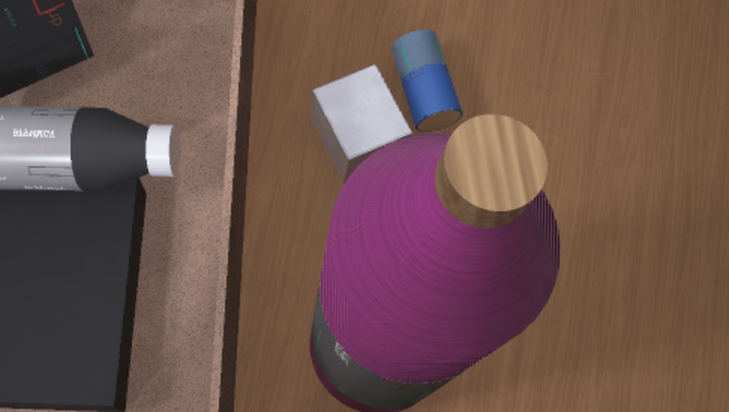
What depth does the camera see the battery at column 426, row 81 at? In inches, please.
22.3 inches.
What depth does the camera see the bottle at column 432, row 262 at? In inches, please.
10.8 inches.
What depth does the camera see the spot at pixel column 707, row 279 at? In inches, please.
22.6 inches.
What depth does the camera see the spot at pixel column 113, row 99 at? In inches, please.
22.5 inches.
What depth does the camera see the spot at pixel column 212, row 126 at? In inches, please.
22.6 inches.
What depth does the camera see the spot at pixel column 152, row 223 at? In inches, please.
21.5 inches.
